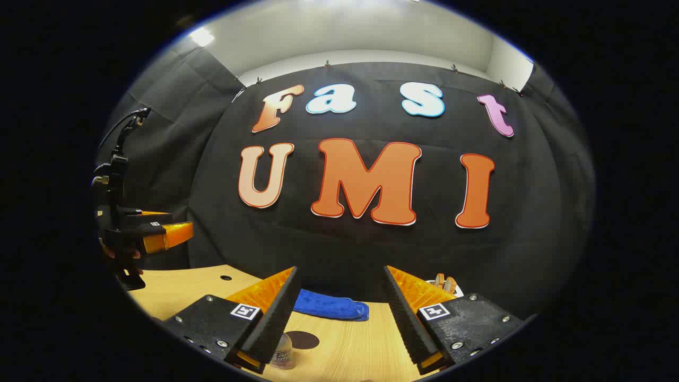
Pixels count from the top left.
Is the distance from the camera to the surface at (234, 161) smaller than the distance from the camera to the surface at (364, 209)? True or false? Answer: False
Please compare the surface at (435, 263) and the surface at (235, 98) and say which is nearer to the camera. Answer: The surface at (435, 263)
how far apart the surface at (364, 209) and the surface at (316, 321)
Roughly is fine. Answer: About 46 cm
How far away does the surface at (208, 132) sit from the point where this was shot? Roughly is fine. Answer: About 73 cm
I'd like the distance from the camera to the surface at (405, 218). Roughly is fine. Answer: About 51 cm
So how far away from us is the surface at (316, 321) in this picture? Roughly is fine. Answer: About 39 cm
